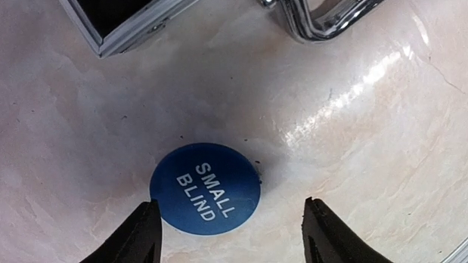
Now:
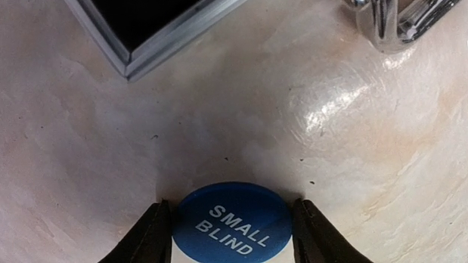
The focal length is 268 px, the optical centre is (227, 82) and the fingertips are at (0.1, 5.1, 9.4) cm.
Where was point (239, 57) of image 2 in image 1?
[189, 51]
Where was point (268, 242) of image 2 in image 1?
[232, 213]
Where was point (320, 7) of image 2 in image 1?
[255, 11]
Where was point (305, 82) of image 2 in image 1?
[245, 72]
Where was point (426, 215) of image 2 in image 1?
[380, 203]
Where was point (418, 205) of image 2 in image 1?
[369, 191]
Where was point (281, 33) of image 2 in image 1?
[223, 33]
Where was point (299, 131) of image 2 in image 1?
[241, 114]
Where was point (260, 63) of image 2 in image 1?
[206, 56]
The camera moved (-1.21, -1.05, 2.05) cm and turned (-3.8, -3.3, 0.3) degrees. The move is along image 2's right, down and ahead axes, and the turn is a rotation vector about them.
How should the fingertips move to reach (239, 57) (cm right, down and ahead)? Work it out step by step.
Match in image 1: (189, 51)
Lens distortion: small
Without the rotation = (189, 51) rotated by (3.8, 3.3, -0.3) degrees = (204, 33)
Shift in x = 204 - 239 = -35 px
Pixels from centre = 204 - 227 = -23 px
Depth = (focal length * move right - pixels from centre * move ahead) / shift = (268 * (-1.21) - (-23) * 2.05) / (-35) = (-324.28 - (-47.15)) / (-35) = -277.13 / (-35) = 7.9 cm
Right of the camera = (x - centre x) * depth / focal length = (239 - 227) * 7.9 / 268 = 0.4 cm
Down from the camera = (y - centre y) * depth / focal length = (57 - 82) * 7.9 / 268 = -0.7 cm
From the fingertips = (right, down, depth) - fingertips = (0.4, -0.7, 7.9) - (0.1, 5.1, 9.4) = (0.3, -5.8, -1.5) cm
Between the fingers? no
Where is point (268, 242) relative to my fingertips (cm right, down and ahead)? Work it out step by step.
Match in image 1: (232, 213)
Lens distortion: too large to triangulate
Depth by eye ≈ 9.2 cm
Right of the camera ≈ 1.6 cm
Down from the camera ≈ 6.4 cm
From the fingertips = (right, down, depth) - fingertips = (1.6, 6.4, 9.2) - (0.1, 5.1, 9.4) = (1.5, 1.3, -0.2) cm
Between the fingers? maybe
